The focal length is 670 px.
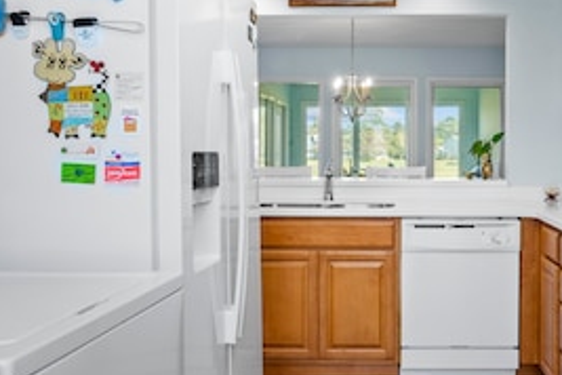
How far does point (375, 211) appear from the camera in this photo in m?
3.40

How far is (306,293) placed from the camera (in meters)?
3.48

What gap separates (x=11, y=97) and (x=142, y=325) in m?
0.69

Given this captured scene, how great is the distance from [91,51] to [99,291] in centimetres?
60

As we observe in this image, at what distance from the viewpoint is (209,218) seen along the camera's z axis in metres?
2.04

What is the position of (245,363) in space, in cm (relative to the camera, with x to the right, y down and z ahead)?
(-11, 60, 238)

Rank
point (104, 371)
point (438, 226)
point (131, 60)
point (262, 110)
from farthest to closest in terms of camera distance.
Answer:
point (262, 110), point (438, 226), point (131, 60), point (104, 371)

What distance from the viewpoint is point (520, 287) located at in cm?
330

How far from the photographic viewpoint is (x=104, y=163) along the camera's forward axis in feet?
5.77

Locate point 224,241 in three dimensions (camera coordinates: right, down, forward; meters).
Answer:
(-0.16, 0.16, 2.10)

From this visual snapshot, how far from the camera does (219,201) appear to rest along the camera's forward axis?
2056 millimetres

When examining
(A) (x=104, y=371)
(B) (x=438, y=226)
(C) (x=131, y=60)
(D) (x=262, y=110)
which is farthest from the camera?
(D) (x=262, y=110)

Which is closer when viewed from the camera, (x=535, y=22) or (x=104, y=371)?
(x=104, y=371)

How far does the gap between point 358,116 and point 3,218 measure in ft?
16.4

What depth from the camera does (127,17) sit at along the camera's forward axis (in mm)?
1737

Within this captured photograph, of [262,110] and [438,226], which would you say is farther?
[262,110]

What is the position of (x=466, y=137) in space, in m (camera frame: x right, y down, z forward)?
(1.87, -0.50, 6.54)

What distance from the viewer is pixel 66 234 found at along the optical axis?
1.79m

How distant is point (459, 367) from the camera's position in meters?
3.35

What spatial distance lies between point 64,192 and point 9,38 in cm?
40

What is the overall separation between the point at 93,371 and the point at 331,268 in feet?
7.33

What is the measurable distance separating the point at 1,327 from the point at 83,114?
67cm

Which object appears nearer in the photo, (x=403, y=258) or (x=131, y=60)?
(x=131, y=60)
